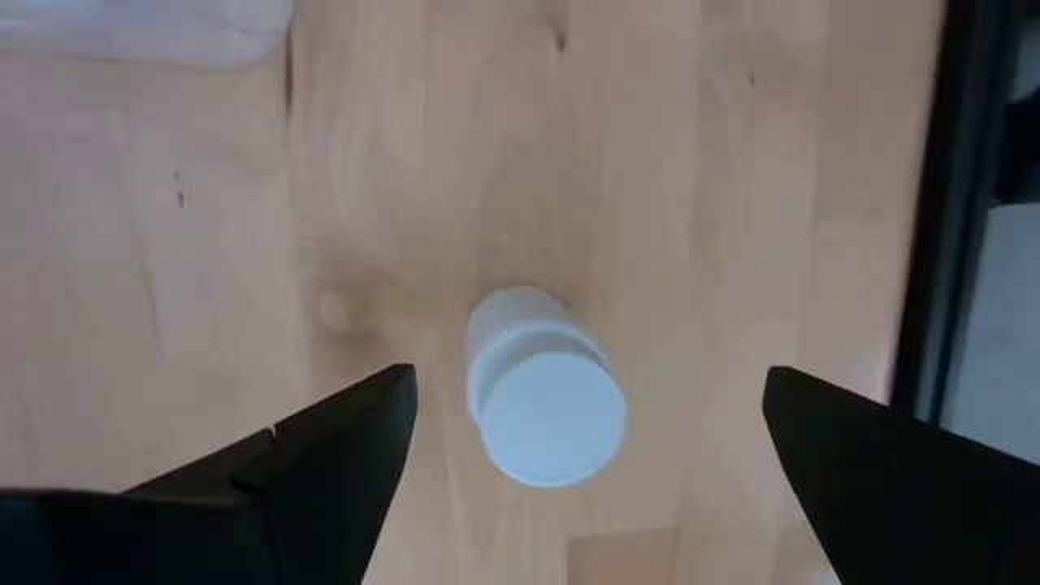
Tell me the width of the pill bottle @ (541, 387) in the real world. Tell me briefly.
39 millimetres
I'd like the distance from the camera to the pill bottle @ (541, 387). Tell me briefly.
137 millimetres.
